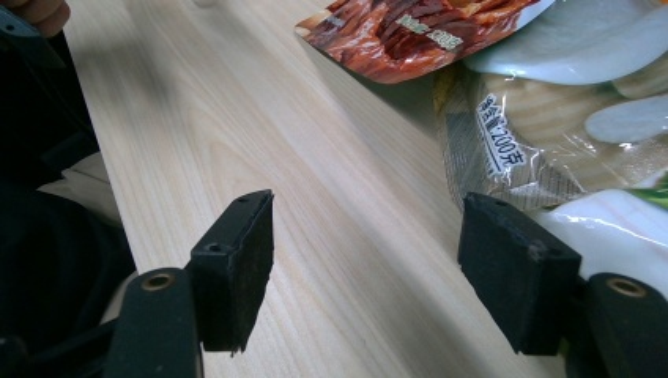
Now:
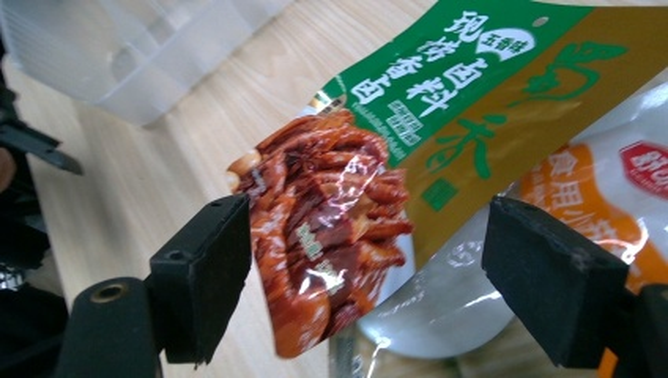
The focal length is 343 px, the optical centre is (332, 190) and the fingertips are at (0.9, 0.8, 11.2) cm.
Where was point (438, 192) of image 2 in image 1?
out of view
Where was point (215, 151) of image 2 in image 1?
[280, 16]
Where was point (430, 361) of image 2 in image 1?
[583, 87]
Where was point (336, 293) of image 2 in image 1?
[455, 48]
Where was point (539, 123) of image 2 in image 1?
out of view
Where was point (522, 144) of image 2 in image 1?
out of view
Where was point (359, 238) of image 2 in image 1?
[474, 14]
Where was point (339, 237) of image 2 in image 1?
[448, 18]
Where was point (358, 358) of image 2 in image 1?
[489, 96]
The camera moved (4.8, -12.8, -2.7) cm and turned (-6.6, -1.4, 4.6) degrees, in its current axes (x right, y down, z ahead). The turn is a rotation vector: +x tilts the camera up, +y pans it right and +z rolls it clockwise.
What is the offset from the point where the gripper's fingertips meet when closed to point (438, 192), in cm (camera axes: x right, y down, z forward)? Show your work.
In image 1: out of view, so can't triangulate
Depth ~ 15.6 cm
Right of the camera = (x - centre x) * depth / focal length = (438 - 332) * 15.6 / 343 = 4.8 cm
Down from the camera = (y - centre y) * depth / focal length = (192 - 190) * 15.6 / 343 = 0.1 cm
From the fingertips = (right, down, depth) - fingertips = (4.8, 0.1, 15.6) - (0.9, 0.8, 11.2) = (3.9, -0.7, 4.4) cm
Between the fingers? no
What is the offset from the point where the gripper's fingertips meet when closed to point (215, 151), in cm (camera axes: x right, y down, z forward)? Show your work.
In image 1: (280, 16)
Lens distortion: small
With the camera's turn undone = (280, 16) rotated by (6.6, 1.4, -4.6) degrees = (269, -31)
Parallax in y = -31 - 151 = -182 px
Pixels from centre = -31 - 190 = -221 px
Depth = (focal length * move down - pixels from centre * move ahead) / parallax = (343 * (-12.8) - (-221) * (-2.7)) / (-182) = (-4390.4 - 596.7) / (-182) = -4987.1 / (-182) = 27.4 cm
Right of the camera = (x - centre x) * depth / focal length = (215 - 332) * 27.4 / 343 = -9.3 cm
Down from the camera = (y - centre y) * depth / focal length = (151 - 190) * 27.4 / 343 = -3.1 cm
From the fingertips = (right, down, depth) - fingertips = (-9.3, -3.1, 27.4) - (0.9, 0.8, 11.2) = (-10.2, -3.9, 16.2) cm
Between the fingers? no
